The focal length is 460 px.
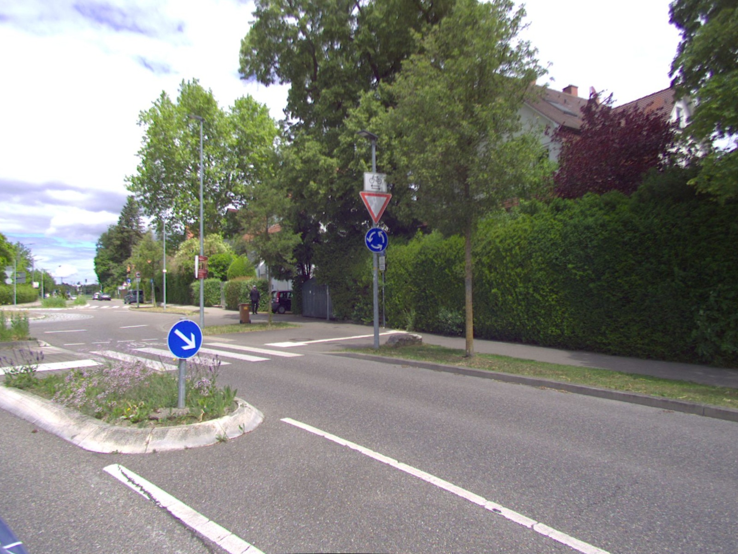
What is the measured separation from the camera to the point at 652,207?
10.5 meters

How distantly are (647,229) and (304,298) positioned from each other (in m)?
17.3

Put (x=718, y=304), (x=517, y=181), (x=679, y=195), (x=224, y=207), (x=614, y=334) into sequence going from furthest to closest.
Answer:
(x=224, y=207)
(x=614, y=334)
(x=679, y=195)
(x=718, y=304)
(x=517, y=181)

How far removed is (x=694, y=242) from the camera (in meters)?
9.64

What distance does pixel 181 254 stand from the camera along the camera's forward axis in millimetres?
43526

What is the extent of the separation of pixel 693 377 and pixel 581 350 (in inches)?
130

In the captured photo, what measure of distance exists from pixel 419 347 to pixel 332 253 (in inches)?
374

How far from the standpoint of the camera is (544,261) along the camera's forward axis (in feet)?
40.8

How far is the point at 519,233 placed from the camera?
13.2 metres

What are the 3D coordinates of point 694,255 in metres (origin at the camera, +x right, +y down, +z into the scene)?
(6.49, -0.42, 9.64)

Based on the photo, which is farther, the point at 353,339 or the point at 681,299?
the point at 353,339

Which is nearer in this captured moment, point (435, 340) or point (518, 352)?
point (518, 352)

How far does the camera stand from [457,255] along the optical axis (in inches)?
592

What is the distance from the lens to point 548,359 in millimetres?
10527

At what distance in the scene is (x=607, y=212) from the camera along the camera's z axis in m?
11.5

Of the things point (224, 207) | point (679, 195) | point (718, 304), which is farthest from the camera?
point (224, 207)

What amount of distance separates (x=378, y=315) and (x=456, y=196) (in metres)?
10.0

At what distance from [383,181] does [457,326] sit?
5877 mm

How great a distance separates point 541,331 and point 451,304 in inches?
133

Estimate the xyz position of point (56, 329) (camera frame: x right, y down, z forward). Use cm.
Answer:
(-1263, 205, 1780)

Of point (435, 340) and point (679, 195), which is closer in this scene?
point (679, 195)

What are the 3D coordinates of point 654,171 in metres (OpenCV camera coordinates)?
(6.39, -2.31, 10.76)

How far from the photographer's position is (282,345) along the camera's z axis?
42.0 ft
